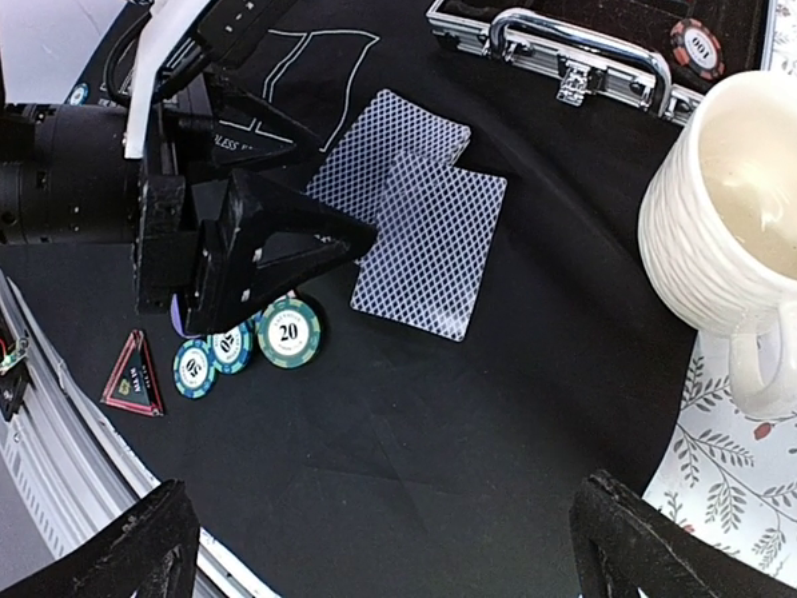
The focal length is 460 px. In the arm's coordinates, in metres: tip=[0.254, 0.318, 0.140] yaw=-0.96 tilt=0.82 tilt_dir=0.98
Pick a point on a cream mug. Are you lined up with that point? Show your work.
Cream mug: at (752, 156)
Spot straight below the gripper: (479, 455)
Gap right in the picture: about 0.151 m
Gap up in the picture: about 0.119 m
Picture right, in the arm's axes = (cos(yaw), sin(yaw)) = (cos(-0.96), sin(-0.96)) = (0.574, -0.819)
Picture up, in the arm's axes = (-sin(yaw), cos(yaw)) = (0.819, 0.574)
Move = gap right * picture right + gap up * picture up = 0.151 * (0.574, -0.819) + 0.119 * (0.819, 0.574) = (0.184, -0.055) m
New position = tip + move = (0.254, 0.318) + (0.184, -0.055) = (0.438, 0.263) m
Distance to move = sqrt(0.184^2 + (-0.055)^2) = 0.192 m
Lined up (within 0.02 m)? 0.192 >= 0.02, so no
